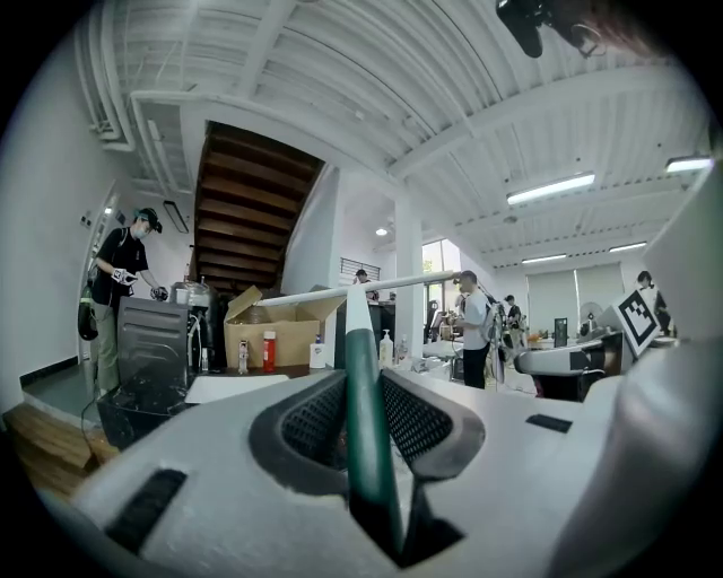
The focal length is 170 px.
The distance from the blade at column 338, row 292 to the dark green handle at column 358, row 384 is 9.9 cm.
The distance from the point at column 391, row 401 to the point at column 489, row 194 is 309.9 cm.
The distance from the point at column 269, row 139 to the point at column 382, row 151 is 123.3 cm.
The distance from the point at column 408, row 420 to the point at column 314, row 146 is 190.2 cm.
